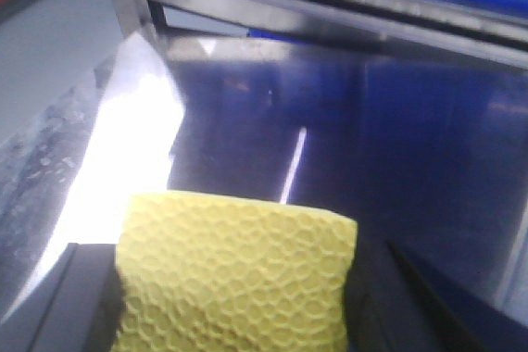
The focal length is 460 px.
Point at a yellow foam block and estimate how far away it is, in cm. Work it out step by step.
Position in the image: (232, 282)
Edges: (124, 286), (339, 301)
Span in the image = √((339 − 124)² + (301 − 286)²) = 216 px
Real span ≈ 4.9 cm
Depth = focal length × real span / span in the image = 460 × 4.9 / 216 = 10.4 cm
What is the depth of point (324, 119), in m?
0.50
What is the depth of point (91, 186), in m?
0.45
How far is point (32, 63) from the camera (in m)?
2.10
